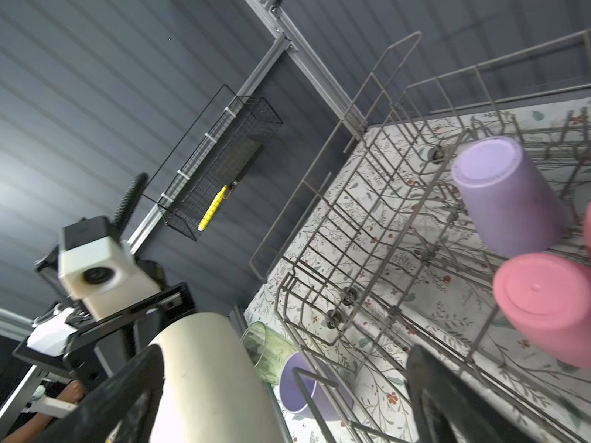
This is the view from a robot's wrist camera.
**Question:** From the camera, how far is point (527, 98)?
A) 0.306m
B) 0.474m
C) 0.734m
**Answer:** B

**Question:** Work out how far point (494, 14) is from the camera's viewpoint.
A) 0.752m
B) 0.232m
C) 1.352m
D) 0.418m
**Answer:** D

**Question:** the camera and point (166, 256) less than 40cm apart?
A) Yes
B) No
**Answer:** B

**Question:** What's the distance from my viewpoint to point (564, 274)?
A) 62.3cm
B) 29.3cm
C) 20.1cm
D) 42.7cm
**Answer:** C

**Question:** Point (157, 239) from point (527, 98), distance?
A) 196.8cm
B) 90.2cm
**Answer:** B

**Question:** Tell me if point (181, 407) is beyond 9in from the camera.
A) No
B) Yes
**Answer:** A

